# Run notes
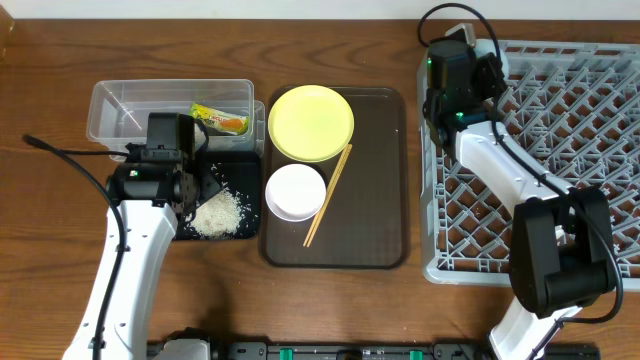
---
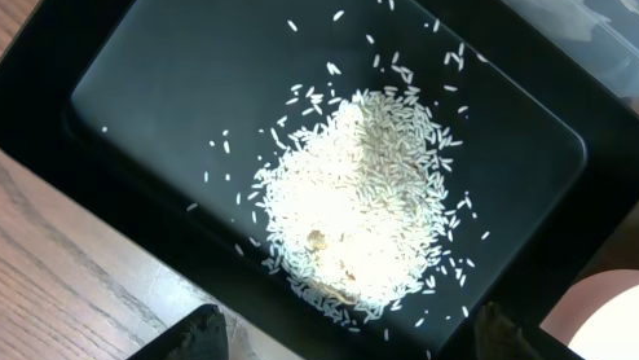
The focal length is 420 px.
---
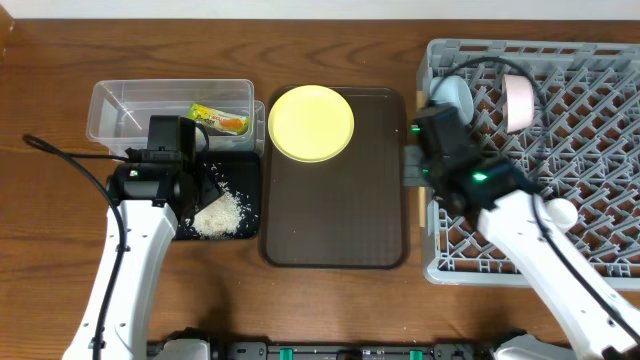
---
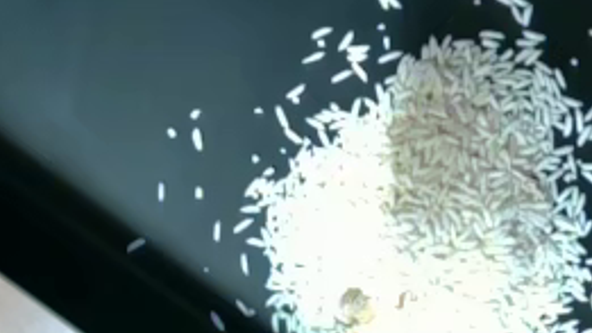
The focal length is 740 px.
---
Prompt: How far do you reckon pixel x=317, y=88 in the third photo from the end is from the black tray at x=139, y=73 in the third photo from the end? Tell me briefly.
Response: Around 9.4 centimeters, point to point.

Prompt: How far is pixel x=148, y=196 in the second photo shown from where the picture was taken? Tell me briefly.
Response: About 23.2 centimeters from the camera.

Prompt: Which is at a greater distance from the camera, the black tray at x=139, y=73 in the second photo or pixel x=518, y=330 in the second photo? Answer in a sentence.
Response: The black tray at x=139, y=73 in the second photo is the farther one.

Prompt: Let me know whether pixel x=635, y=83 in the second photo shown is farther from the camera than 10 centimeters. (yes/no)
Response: Yes.

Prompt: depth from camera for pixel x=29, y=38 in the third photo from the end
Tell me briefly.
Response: 19.1 centimeters.

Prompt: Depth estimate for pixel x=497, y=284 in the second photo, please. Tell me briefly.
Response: Approximately 23.3 centimeters.

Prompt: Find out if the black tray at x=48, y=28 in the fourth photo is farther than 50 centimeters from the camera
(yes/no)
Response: No.

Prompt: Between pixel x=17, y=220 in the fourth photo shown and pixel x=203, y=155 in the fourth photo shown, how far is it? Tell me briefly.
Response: About 5.7 centimeters apart.

